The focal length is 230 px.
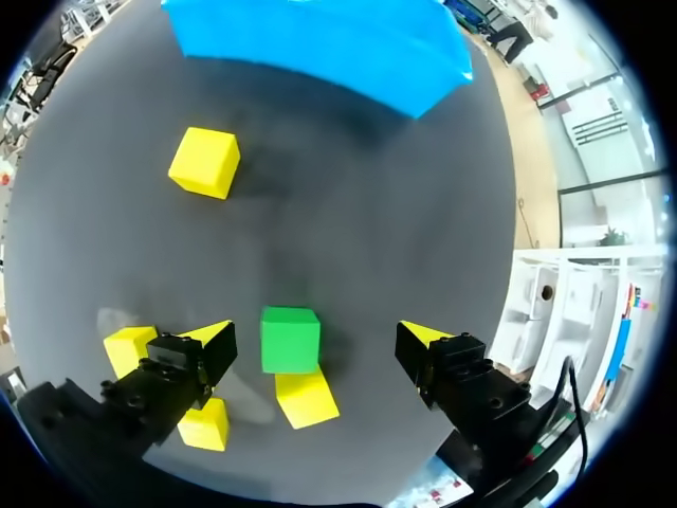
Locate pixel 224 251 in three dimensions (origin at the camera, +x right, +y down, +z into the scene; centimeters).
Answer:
(-5.8, 0.2, 12.0)

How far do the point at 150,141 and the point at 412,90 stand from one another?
191 mm

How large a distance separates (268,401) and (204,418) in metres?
0.046

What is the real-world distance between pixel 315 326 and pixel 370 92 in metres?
0.161

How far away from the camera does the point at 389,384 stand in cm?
13.7

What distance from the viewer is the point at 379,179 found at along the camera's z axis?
138 mm

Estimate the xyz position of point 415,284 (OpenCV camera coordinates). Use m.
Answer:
(0.060, 0.025, 0.141)

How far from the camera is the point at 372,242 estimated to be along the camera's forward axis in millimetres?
136

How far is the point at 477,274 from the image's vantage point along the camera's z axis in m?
0.153

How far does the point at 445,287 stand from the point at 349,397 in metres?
0.106

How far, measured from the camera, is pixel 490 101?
16.9cm

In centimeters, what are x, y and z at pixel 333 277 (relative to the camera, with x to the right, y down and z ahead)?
(0.5, 1.8, 13.1)

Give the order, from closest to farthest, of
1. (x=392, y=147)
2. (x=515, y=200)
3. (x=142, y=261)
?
(x=142, y=261), (x=392, y=147), (x=515, y=200)

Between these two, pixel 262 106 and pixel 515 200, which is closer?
pixel 262 106

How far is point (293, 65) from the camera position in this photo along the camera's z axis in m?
0.123

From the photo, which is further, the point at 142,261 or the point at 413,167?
the point at 413,167

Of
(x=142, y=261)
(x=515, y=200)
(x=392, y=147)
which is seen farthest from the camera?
(x=515, y=200)

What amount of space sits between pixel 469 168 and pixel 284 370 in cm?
20.0

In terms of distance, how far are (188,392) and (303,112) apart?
16.0cm

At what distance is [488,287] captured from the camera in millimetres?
156

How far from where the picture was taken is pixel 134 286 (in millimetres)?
107

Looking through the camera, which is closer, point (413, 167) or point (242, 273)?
point (242, 273)

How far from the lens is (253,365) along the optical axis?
0.121 meters
